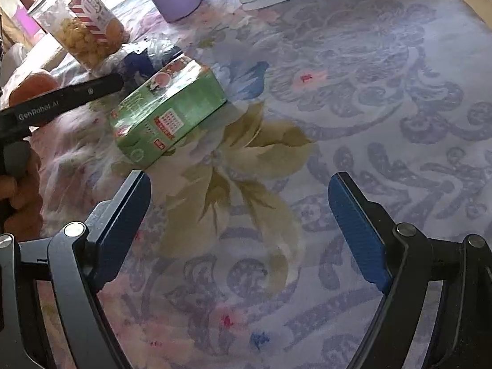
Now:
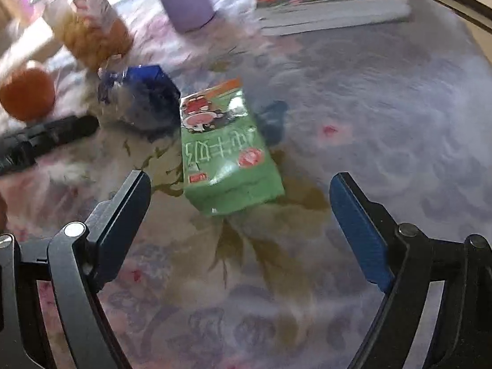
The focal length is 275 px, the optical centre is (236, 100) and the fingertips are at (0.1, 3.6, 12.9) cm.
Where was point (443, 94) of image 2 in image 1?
[415, 33]
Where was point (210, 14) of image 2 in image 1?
[197, 1]
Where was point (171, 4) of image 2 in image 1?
out of view
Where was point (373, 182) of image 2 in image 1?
[349, 114]
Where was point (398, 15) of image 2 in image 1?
out of view
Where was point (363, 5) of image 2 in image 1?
out of view
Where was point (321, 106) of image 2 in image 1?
[298, 60]
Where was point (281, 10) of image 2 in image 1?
out of view
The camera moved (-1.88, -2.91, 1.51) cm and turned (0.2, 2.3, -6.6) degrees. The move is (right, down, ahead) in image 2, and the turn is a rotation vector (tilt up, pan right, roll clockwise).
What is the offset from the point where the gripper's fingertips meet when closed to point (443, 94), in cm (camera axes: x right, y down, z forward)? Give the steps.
In image 1: (415, 33)
Lens distortion: too large to triangulate
Estimated depth ≈ 15.5 cm
Right of the camera ≈ 14.8 cm
Down from the camera ≈ -0.4 cm
Offset = (right, down, depth) − fingertips = (14.8, -0.4, 15.5) − (0.1, 3.6, 12.9) = (14.7, -4.0, 2.6) cm
Between the fingers? no
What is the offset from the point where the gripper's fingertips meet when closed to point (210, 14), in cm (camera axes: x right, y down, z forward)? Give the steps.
In image 1: (197, 1)
Lens distortion: too large to triangulate
Estimated depth ≈ 34.0 cm
Right of the camera ≈ -3.4 cm
Down from the camera ≈ -11.1 cm
Offset = (right, down, depth) − fingertips = (-3.4, -11.1, 34.0) − (0.1, 3.6, 12.9) = (-3.5, -14.7, 21.1) cm
Between the fingers? no
